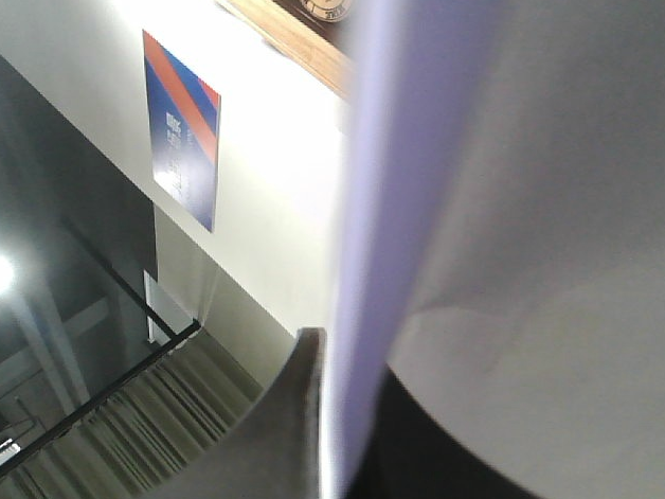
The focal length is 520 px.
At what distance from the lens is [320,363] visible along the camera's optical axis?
0.329ft

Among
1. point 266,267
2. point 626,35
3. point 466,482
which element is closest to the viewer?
point 466,482

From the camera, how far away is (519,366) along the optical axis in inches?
12.13

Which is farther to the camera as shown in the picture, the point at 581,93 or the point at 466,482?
the point at 581,93

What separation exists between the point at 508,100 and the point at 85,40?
5.354ft

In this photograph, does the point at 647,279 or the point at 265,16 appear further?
the point at 265,16

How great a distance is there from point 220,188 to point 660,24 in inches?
53.07

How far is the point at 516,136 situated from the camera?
22.3 centimetres

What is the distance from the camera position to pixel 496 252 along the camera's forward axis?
253 millimetres

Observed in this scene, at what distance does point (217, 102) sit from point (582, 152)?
1.135 metres

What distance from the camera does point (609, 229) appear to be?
0.750 feet

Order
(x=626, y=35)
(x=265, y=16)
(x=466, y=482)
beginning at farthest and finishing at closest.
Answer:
(x=265, y=16) → (x=626, y=35) → (x=466, y=482)

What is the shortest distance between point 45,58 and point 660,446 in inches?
81.23

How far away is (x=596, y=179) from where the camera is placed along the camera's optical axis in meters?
0.221

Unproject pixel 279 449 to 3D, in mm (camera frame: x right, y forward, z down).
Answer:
(-7, 71, 27)

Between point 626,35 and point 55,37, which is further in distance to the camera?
point 55,37

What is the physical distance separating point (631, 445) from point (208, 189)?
1.361 metres

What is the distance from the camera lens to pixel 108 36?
1429 millimetres

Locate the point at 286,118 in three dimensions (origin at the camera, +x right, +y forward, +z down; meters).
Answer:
(-0.097, 1.102, -0.278)

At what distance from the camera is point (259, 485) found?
62 mm

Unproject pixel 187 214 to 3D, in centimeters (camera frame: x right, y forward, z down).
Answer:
(-46.8, 170.3, -11.4)

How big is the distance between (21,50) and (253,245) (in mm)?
1219

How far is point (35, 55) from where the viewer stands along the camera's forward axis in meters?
1.849
